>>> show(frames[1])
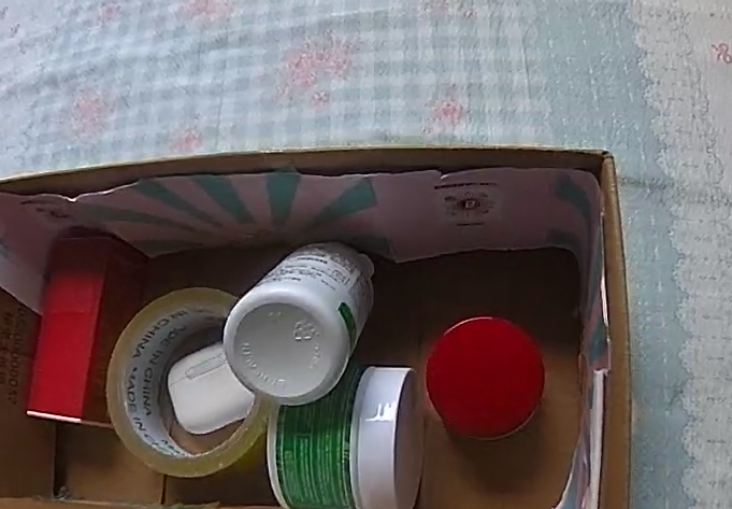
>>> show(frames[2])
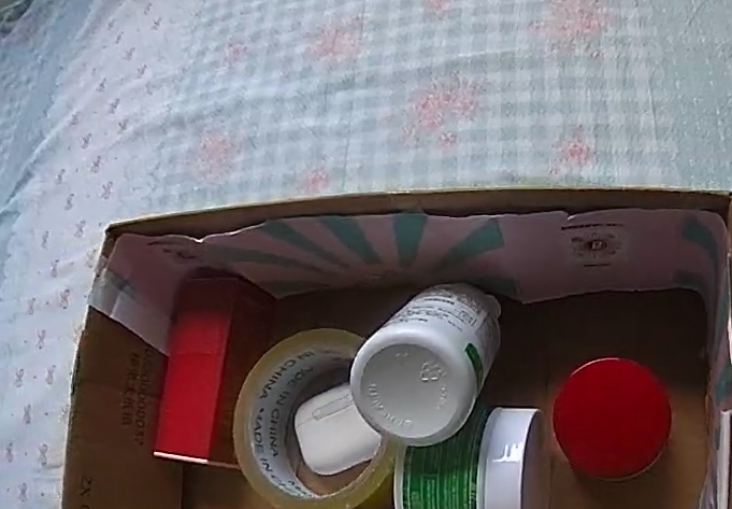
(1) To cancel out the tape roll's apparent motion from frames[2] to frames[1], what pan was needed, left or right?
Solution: Left.
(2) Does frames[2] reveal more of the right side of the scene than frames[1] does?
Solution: No.
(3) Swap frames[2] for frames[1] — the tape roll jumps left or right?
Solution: Left.
